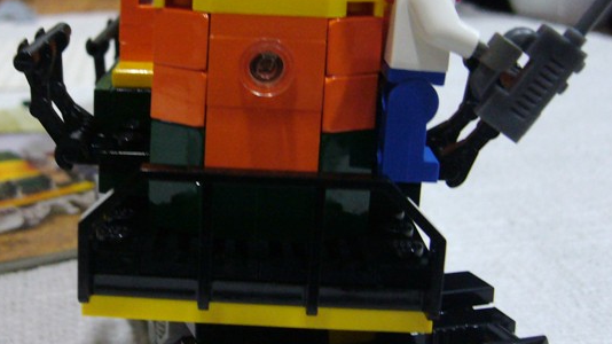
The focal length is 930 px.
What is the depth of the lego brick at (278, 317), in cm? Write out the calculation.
Edge pixels: (79, 306), (432, 323)
Actual size ≈ 5.0 cm
Size in pixels = √((432 − 79)² + (323 − 306)²) = 353 px
Distance from the camera = focal length × actual size ÷ size in pixels = 930 × 5.0 ÷ 353 = 13.2 cm
